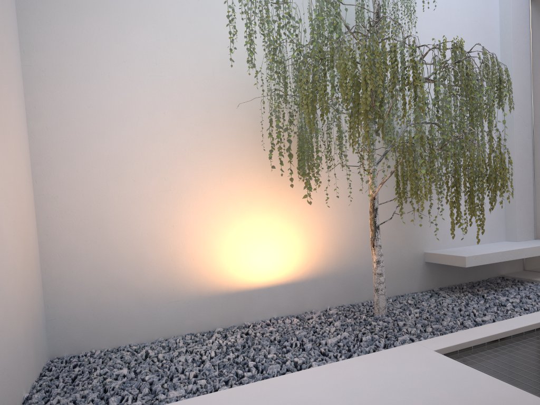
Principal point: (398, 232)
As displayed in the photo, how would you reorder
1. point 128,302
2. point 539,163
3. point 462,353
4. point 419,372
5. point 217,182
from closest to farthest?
point 419,372 → point 462,353 → point 128,302 → point 217,182 → point 539,163

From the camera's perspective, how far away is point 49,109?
308cm

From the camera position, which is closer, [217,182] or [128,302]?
[128,302]

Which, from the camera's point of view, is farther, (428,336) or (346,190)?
(346,190)

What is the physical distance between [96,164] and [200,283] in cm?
116

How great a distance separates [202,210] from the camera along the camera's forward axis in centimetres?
359

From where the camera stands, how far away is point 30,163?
303cm

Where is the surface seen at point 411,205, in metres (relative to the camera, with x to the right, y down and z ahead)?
(0.16, -0.27, 4.36)

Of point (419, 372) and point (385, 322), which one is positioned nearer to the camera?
point (419, 372)

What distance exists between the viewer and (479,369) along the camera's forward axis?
8.20 feet

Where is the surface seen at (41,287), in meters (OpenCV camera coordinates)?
(-2.43, 0.38, 3.06)

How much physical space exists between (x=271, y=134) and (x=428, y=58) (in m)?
2.02

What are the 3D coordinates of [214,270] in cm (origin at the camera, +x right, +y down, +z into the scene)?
(-148, 32, 366)

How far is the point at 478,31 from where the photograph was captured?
16.3 feet

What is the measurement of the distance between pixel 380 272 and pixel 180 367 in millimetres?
1645

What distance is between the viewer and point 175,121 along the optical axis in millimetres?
3473

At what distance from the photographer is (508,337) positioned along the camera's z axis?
3033mm

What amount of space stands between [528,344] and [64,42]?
3.83 m

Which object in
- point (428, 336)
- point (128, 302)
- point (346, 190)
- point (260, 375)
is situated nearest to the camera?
point (260, 375)

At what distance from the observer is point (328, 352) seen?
2.89 metres

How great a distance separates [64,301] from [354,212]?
2349mm

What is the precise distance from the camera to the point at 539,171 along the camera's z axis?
16.8 feet

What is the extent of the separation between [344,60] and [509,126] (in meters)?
2.91
